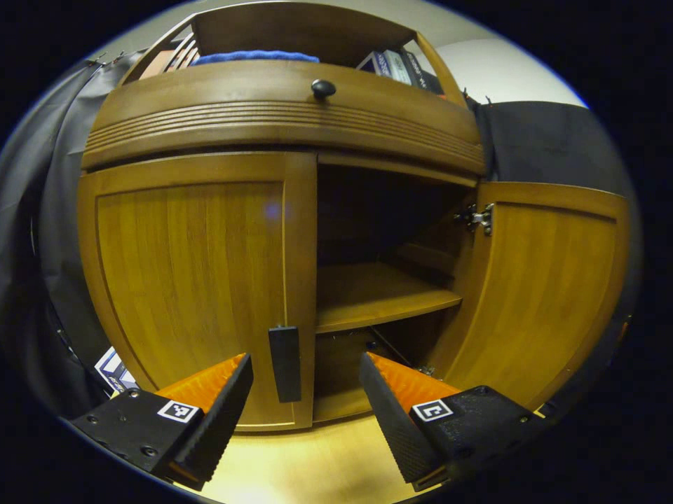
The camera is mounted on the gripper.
Operator: Which has the larger distance to the camera, pixel x=182, y=309 or pixel x=477, y=353?
Robot: pixel x=477, y=353
Operator: Tell me the distance from the viewpoint to pixel x=289, y=129. I need it in meters. A rough figure will do.
Robot: about 0.18 meters
Operator: Can you tell if pixel x=278, y=248 is more than 0.4 meters away from the camera? Answer yes or no.
Robot: no
Operator: Pixel x=155, y=113 or pixel x=143, y=332: which one is nearer the camera?
Robot: pixel x=155, y=113
Operator: Tell me the distance from the viewpoint to pixel x=168, y=213. I need it in meters. A rough figure will do.
Robot: about 0.16 meters
